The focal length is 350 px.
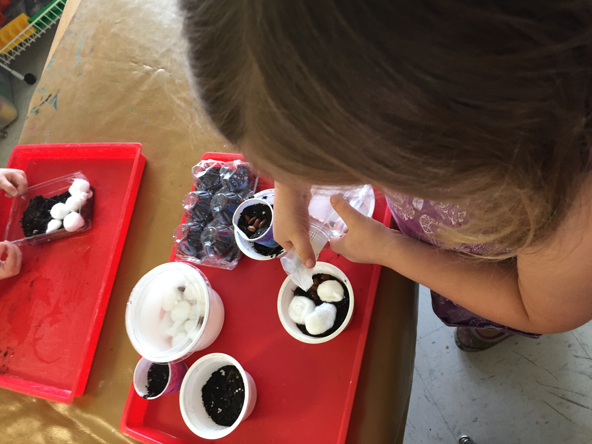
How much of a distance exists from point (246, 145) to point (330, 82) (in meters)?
0.12

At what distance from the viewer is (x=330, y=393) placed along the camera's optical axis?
1.89ft

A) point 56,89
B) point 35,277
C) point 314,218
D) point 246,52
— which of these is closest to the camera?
point 246,52

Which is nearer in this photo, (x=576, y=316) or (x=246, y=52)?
(x=246, y=52)

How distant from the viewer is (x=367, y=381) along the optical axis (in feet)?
1.88

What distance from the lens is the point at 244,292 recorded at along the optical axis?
0.67 m

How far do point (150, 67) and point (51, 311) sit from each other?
0.63 m

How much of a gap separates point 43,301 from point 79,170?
12.8 inches

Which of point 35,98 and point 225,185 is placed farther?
point 35,98

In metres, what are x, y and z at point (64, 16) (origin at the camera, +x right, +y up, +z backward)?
(-0.69, 0.61, -1.05)

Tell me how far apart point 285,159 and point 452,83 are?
141 mm

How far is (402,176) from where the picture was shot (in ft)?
0.92

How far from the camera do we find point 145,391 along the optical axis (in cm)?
62

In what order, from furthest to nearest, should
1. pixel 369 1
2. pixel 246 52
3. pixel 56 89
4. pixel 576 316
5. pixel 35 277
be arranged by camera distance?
pixel 56 89 → pixel 35 277 → pixel 576 316 → pixel 246 52 → pixel 369 1

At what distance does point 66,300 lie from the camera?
2.54 feet

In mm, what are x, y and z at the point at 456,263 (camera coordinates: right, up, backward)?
(241, -63, -533)

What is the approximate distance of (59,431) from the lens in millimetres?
695

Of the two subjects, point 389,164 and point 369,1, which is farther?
point 389,164

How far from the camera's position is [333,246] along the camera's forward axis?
63 centimetres

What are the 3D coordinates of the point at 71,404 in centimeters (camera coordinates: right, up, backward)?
(-45, -36, -70)

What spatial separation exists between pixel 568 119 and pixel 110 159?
91cm

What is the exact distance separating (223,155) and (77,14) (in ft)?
2.27

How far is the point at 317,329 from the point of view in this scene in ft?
1.94
